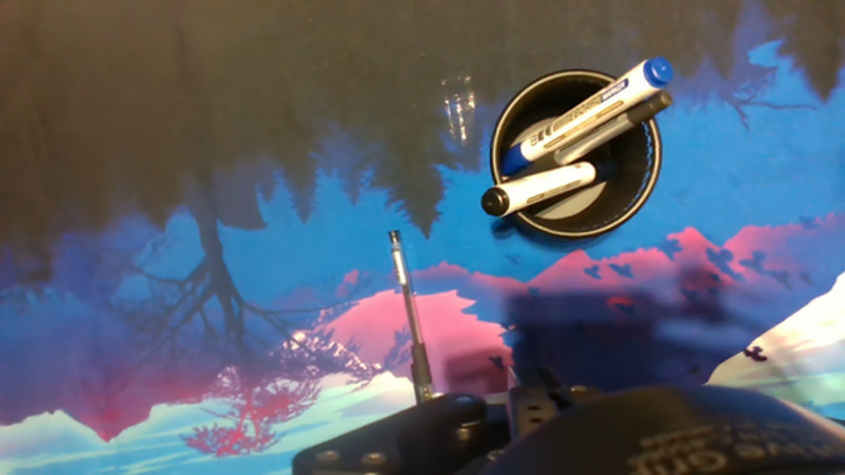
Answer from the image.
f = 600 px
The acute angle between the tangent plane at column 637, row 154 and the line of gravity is 1°.
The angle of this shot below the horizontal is 83°.
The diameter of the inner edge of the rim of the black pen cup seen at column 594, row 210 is 8.4 cm.
